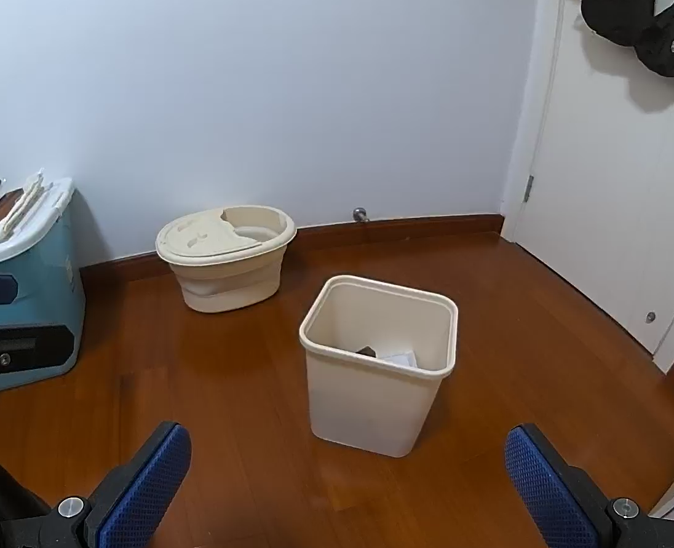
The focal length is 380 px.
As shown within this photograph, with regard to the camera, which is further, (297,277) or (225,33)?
(297,277)

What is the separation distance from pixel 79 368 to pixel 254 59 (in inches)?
36.99

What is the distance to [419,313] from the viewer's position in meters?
0.689

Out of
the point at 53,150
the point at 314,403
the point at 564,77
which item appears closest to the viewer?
the point at 314,403

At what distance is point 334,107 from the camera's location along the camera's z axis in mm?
1100

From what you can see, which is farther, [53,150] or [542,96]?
[542,96]

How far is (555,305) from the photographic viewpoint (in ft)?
3.727

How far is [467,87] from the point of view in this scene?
3.942 feet

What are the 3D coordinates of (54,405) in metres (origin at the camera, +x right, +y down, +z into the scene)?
(-0.662, 0.279, 0.661)

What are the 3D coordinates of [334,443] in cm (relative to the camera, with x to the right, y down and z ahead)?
(-0.5, 32.2, 67.1)

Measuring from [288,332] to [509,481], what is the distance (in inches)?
24.52

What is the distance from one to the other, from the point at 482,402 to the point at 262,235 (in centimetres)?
73.8

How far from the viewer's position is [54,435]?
593 mm

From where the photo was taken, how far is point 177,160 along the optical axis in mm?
1007

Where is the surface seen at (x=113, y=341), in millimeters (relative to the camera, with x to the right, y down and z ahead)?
(-586, 161, 857)

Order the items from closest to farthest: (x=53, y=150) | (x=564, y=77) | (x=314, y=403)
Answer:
(x=314, y=403) → (x=53, y=150) → (x=564, y=77)

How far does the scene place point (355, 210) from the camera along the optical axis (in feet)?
4.325

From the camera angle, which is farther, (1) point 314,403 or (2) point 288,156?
(2) point 288,156

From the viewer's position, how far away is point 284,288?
3.627ft

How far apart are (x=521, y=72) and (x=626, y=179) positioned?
23.44 inches

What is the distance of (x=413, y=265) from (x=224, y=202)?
654 millimetres

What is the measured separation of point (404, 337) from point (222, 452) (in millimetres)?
416

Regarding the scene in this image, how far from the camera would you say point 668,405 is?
2.443 ft
